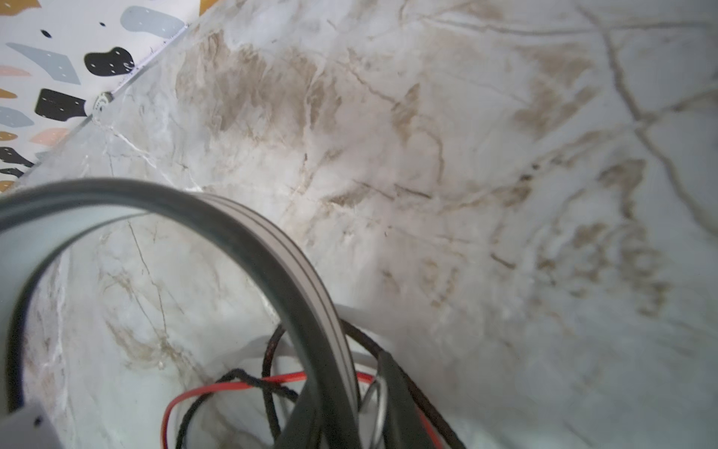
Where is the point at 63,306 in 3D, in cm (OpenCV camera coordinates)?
(-28.6, 7.8, 24.8)

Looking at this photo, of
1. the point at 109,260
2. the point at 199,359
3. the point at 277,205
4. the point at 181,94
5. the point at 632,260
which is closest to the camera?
the point at 632,260

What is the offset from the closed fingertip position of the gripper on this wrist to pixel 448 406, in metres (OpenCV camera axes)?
(0.037, 0.015, 0.002)

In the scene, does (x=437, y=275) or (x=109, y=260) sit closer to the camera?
(x=437, y=275)

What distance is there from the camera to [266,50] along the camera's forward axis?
146mm

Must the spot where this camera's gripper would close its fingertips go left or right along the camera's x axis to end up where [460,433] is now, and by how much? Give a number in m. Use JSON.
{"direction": "right", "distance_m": 0.041}

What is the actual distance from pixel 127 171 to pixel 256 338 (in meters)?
0.179

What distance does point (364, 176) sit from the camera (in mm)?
116

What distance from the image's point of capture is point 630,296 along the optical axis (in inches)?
3.00

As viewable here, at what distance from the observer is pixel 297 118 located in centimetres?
13.4

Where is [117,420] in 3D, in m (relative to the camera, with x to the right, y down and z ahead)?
(-0.183, 0.144, 0.196)

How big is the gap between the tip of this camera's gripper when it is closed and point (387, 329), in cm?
2.2

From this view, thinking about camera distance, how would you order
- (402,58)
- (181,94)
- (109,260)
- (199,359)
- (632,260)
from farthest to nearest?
(109,260)
(181,94)
(199,359)
(402,58)
(632,260)

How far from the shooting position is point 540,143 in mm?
88

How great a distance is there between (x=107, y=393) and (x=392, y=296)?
257 mm

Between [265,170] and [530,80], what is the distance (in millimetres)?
126

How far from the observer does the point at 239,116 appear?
0.154 m

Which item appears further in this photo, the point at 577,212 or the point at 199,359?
the point at 199,359

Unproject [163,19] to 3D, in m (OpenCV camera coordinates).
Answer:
(-0.155, -0.156, 0.206)

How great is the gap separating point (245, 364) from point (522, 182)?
0.158 m

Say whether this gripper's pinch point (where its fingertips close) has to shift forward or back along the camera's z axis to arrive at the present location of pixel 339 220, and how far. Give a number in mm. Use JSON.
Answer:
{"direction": "forward", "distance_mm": 26}

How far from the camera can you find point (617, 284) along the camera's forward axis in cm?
7.7

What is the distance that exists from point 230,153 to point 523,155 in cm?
15.2

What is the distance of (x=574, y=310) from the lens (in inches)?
3.21

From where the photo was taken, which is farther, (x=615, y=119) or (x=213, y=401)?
(x=213, y=401)

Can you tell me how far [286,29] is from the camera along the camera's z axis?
5.55 inches
